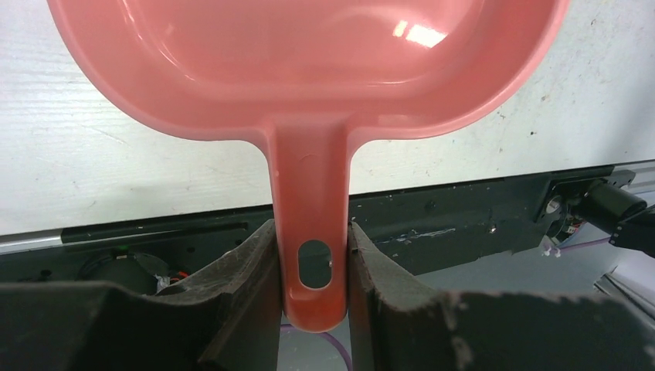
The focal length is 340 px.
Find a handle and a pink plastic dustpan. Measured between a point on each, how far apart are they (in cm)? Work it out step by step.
Handle: at (307, 151), depth ~ 10.0 cm
Pink plastic dustpan: at (306, 77), depth ~ 11.2 cm
Difference in the image plane ~ 2.6 cm
Depth difference = 11.2 - 10.0 = 1.2 cm
Total distance = sqrt(difference in the image plane**2 + depth difference**2) = sqrt(2.6**2 + 1.2**2) = 2.9 cm
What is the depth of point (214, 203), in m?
0.279
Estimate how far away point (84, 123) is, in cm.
21.4
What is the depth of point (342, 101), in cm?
10.9
